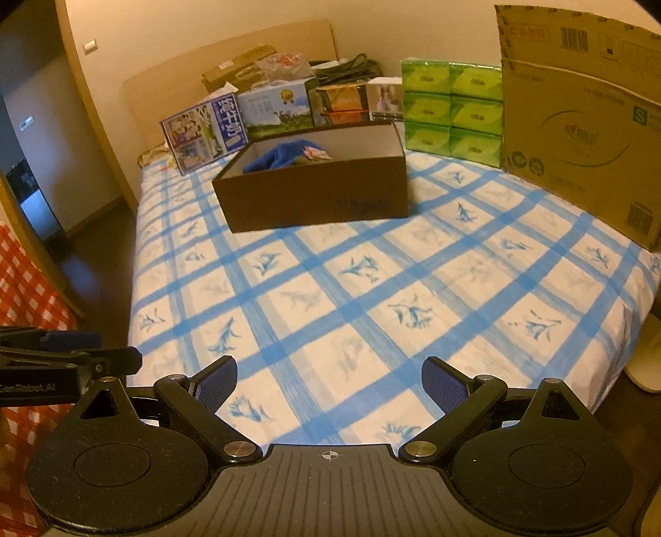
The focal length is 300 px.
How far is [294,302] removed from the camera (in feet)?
1.389

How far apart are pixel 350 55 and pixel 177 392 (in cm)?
210.3

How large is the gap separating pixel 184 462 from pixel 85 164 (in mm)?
3241

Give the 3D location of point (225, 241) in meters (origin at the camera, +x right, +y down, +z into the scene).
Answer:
(-0.204, -0.084, 0.572)

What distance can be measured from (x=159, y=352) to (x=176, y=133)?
82.8cm

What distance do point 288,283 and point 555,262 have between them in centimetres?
41.3

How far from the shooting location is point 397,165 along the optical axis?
458 mm

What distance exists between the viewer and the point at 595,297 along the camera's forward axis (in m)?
0.318

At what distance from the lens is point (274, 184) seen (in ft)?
1.649

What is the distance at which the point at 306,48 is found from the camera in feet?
5.075

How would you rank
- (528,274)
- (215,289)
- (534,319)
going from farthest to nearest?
(215,289)
(528,274)
(534,319)

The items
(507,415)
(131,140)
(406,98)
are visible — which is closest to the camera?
(507,415)

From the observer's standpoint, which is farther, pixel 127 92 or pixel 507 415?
pixel 127 92

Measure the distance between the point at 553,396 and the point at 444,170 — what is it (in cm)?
66.9

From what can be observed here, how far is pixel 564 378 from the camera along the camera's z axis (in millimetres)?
258

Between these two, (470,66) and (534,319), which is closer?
(534,319)

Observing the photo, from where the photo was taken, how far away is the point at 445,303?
0.376 metres

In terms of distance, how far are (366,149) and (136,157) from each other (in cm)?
154.4

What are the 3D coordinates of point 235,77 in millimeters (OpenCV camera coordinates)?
(-492, -1069, 1278)

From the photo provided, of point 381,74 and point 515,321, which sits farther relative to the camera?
point 381,74

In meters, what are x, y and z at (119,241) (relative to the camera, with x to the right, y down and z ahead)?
(-1.672, -0.349, 2.013)

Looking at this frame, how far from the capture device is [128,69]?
113.8 centimetres

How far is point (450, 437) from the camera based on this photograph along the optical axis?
0.061 m
